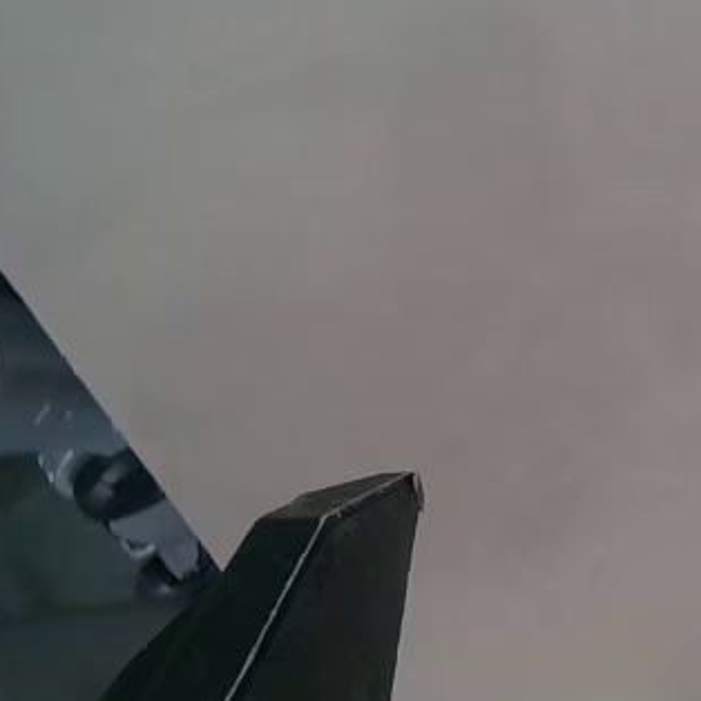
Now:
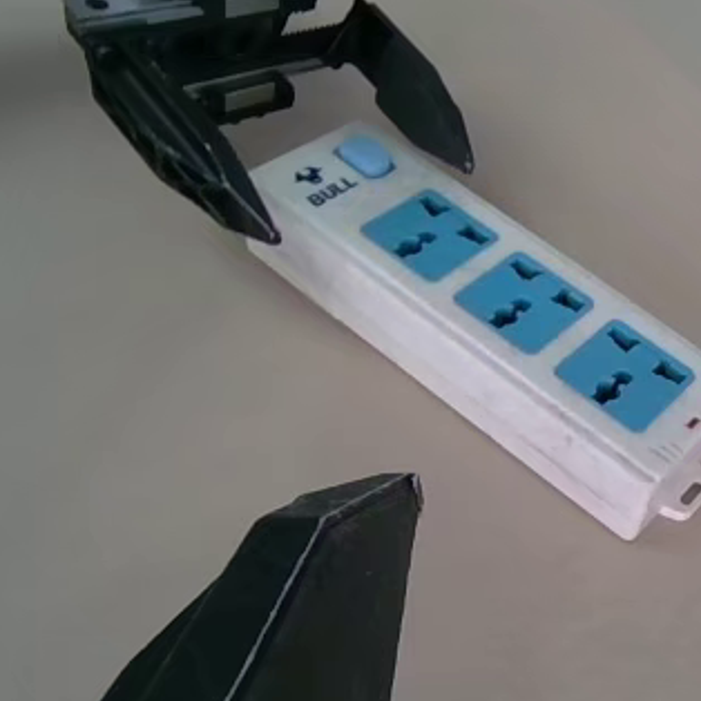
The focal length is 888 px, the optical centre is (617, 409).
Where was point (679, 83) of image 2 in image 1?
out of view
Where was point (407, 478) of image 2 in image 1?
on the gripper
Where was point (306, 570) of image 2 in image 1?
on the gripper
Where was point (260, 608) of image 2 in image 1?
on the gripper
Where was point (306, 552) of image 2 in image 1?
on the gripper
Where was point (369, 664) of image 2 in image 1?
on the gripper
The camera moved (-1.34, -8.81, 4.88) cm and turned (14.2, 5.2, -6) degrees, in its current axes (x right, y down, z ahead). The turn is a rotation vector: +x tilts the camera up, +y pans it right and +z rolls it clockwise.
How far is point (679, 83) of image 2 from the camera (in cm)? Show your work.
In image 1: out of view, so can't triangulate
Depth ≈ 42.3 cm
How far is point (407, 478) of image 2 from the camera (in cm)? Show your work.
In image 1: it moves with the camera, so can't triangulate
Depth ≈ 10.1 cm
